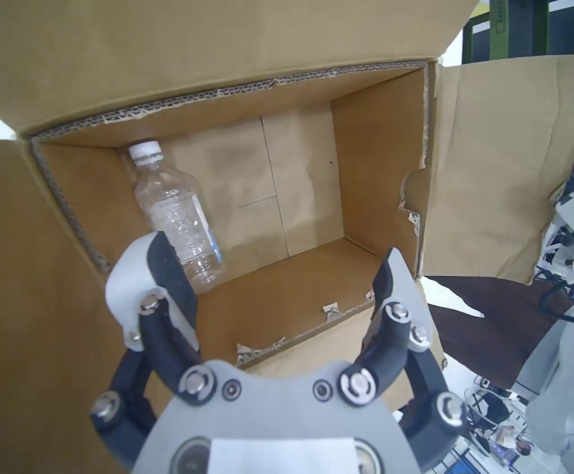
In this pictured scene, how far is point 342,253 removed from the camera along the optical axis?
34.4 centimetres

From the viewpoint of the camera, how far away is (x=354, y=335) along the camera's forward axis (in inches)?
9.32

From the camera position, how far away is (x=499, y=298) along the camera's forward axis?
27.50 inches

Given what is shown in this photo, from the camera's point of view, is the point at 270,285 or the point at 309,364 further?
the point at 270,285

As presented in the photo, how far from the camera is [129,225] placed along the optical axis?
20.6 centimetres

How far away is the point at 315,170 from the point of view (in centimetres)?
33.5

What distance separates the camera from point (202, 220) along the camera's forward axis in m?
0.266

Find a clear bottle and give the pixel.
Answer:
[176, 220]

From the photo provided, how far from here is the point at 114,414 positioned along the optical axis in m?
0.060

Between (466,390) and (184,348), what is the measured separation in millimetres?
3733

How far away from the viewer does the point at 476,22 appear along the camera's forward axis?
2.730ft

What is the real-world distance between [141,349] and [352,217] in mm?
332

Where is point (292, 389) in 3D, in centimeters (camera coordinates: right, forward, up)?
(0.4, 5.7, -4.1)

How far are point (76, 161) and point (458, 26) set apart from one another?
0.311 metres

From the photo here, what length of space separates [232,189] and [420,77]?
0.239 metres

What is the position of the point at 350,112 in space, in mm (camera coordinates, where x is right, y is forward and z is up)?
(96, 281, 168)

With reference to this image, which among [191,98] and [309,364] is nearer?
[191,98]

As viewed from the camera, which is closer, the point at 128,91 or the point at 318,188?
the point at 128,91
